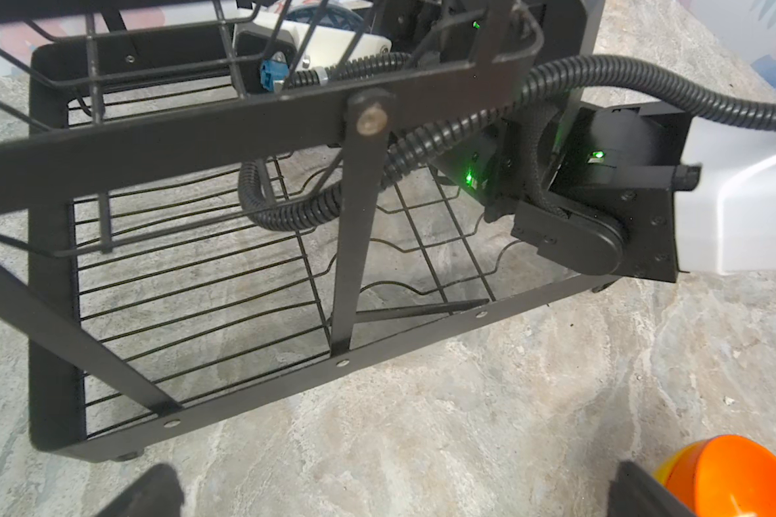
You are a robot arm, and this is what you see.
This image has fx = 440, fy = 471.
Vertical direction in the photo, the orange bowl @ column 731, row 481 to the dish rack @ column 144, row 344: up.
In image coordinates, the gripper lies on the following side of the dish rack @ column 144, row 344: right.
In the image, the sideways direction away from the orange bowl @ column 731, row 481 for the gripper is left.
